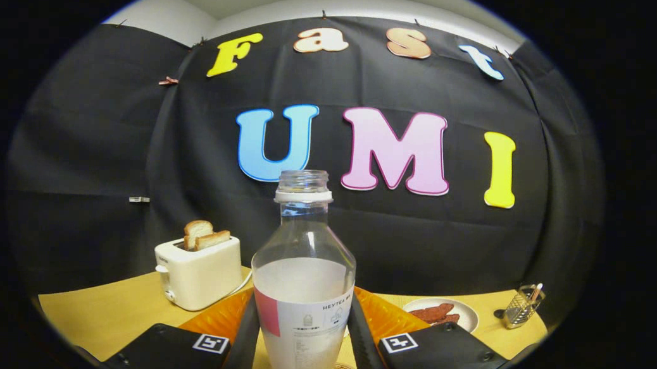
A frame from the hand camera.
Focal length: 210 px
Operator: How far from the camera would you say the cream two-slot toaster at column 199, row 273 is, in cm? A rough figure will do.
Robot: around 34 cm
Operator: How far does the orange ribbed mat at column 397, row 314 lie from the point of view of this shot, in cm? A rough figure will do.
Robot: around 9 cm
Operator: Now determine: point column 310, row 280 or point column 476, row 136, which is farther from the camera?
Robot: point column 476, row 136
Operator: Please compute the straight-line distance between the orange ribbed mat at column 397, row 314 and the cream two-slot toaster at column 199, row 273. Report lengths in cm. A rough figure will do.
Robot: around 42 cm
